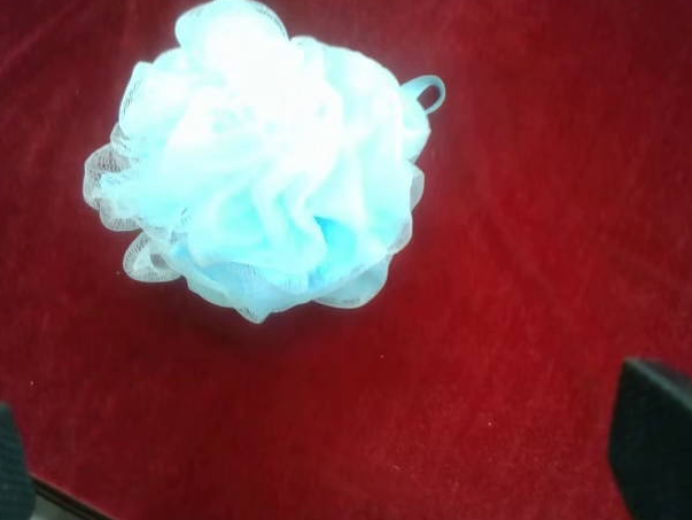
Where in the image can you see the pale blue puff? Write 'unknown' for anything that's not in the picture. Answer: [258, 157]
What distance separates the spot at pixel [64, 24] from the camera in meters? Just the number. Answer: 0.437
Is the camera more than 0.9 m away from the spot at pixel [39, 77]? Yes or no? Answer: no
